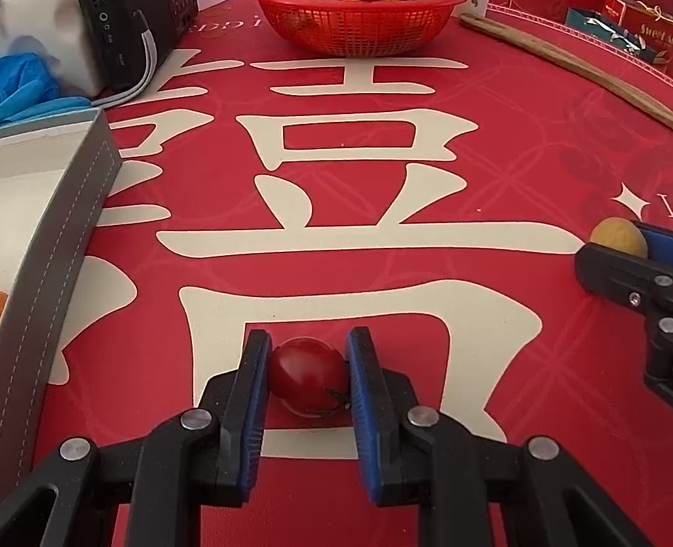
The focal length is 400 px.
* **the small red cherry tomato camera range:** 10.7 cm
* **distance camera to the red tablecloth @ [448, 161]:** 18.8 cm
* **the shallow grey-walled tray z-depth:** 12.8 cm
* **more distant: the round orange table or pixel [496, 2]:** Not in the image
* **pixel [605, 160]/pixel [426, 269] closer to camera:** Pixel [426, 269]
